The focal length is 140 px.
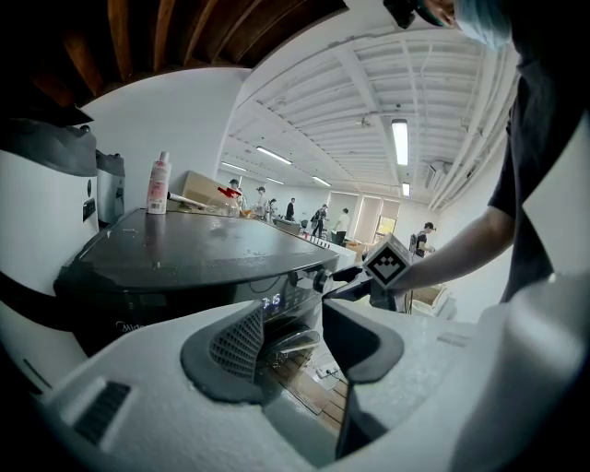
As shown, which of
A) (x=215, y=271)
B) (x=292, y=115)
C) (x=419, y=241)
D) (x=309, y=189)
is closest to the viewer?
(x=215, y=271)

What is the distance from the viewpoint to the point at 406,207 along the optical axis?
3.906m

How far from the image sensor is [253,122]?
2457mm

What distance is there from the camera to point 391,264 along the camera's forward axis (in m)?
0.218

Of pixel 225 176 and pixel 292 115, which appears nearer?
pixel 292 115

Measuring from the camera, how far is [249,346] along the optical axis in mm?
85

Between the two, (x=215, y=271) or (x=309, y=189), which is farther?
(x=309, y=189)

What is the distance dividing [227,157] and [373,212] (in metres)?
5.694

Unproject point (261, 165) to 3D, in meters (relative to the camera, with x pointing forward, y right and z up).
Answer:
(4.957, -1.312, 2.605)

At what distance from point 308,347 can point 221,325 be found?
352mm

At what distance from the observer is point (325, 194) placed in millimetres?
4846

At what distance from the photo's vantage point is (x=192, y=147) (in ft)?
3.476

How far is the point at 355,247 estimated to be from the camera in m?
4.354

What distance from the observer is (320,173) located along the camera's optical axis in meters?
4.781

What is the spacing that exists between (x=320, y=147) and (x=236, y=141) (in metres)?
2.425

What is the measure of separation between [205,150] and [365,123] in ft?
6.398

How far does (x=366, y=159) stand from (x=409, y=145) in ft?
4.131

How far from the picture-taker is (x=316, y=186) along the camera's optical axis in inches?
195.25

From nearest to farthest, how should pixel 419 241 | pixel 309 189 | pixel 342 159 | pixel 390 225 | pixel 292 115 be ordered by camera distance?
pixel 292 115
pixel 419 241
pixel 342 159
pixel 390 225
pixel 309 189

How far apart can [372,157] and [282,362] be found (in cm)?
382.3

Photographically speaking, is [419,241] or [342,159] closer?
[419,241]

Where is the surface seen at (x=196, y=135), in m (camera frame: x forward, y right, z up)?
(1.043, -0.982, 0.980)

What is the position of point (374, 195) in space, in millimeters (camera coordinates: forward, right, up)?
(4323, 2706, 1285)
